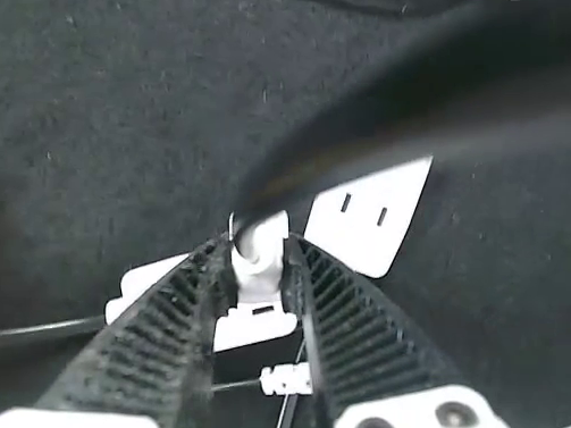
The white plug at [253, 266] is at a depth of 12 cm.
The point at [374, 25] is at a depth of 18 cm.
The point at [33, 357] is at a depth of 17 cm.
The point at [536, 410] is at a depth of 17 cm.
